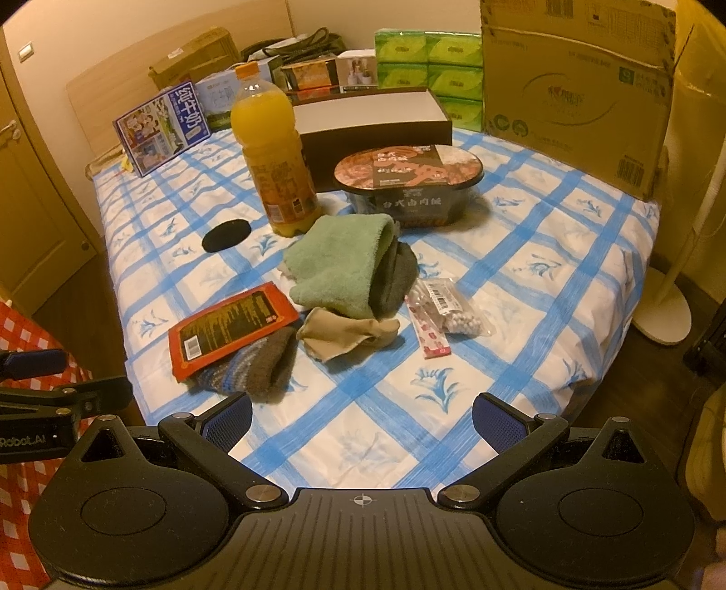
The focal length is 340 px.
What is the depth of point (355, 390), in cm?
33.8
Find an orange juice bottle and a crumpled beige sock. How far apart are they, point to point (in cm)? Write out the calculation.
Orange juice bottle: at (272, 154), depth ≈ 41.2 cm
Crumpled beige sock: at (350, 338), depth ≈ 34.2 cm
Offset across the image ≈ 26.2 cm
Depth offset = 41.2 - 34.2 = 7.0 cm
Distance = √(offset across the image² + depth offset²) = √(26.2² + 7.0²) = 27.1 cm
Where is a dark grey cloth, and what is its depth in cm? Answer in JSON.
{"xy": [399, 277], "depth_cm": 39.8}
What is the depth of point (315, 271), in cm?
40.2
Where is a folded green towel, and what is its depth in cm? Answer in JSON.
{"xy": [345, 263], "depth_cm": 36.8}
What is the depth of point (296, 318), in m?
0.379
